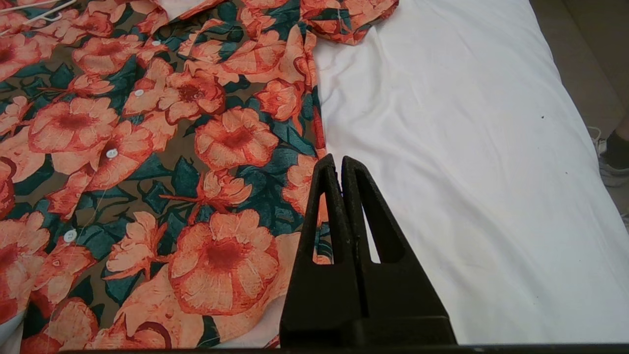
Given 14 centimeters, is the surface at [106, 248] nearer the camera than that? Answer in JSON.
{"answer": false}
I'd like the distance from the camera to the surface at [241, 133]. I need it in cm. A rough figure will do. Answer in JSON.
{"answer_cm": 38}
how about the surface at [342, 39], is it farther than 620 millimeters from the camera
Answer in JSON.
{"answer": false}
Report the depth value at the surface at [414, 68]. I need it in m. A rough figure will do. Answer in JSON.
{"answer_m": 0.42}
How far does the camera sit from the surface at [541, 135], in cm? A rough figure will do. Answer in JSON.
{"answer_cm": 36}
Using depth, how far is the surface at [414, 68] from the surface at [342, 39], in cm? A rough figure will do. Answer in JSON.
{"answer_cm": 11}
